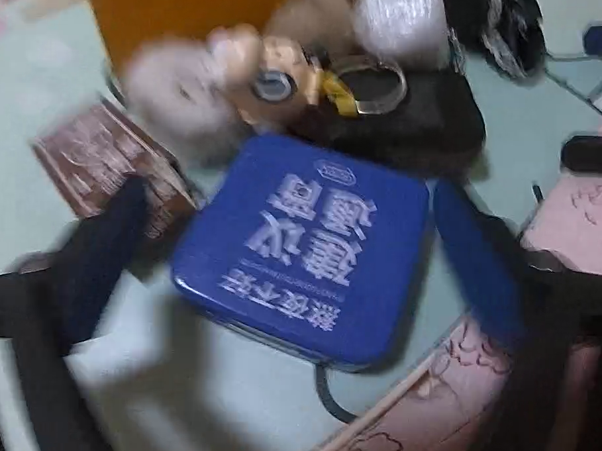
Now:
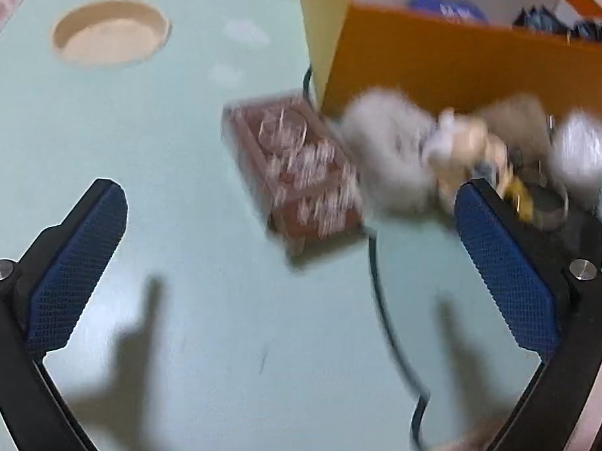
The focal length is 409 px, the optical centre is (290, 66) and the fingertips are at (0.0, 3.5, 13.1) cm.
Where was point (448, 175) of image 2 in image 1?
[237, 99]
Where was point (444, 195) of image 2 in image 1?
[252, 124]
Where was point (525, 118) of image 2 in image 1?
[316, 5]
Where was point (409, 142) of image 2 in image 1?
[195, 84]
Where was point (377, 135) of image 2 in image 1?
[157, 92]
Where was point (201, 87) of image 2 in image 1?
[20, 124]
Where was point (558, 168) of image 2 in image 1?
[371, 41]
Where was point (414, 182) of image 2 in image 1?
[211, 122]
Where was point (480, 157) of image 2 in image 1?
[260, 66]
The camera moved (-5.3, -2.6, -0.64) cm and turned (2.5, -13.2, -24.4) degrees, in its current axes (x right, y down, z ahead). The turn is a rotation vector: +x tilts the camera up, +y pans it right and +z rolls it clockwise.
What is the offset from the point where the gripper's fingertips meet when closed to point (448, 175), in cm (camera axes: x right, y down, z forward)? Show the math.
Match in image 1: (237, 99)
Lens distortion: too large to triangulate
Depth ≈ 14.6 cm
Right of the camera ≈ 6.1 cm
Down from the camera ≈ 4.2 cm
Offset = (right, down, depth) − fingertips = (6.1, 4.2, 14.6) − (0.0, 3.5, 13.1) = (6.1, 0.7, 1.5) cm
Between the fingers? no
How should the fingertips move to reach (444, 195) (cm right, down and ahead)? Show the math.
Match in image 1: (252, 124)
Lens distortion: too large to triangulate
Depth ≈ 15.2 cm
Right of the camera ≈ 6.2 cm
Down from the camera ≈ 5.2 cm
Offset = (right, down, depth) − fingertips = (6.2, 5.2, 15.2) − (0.0, 3.5, 13.1) = (6.2, 1.7, 2.1) cm
Between the fingers? no
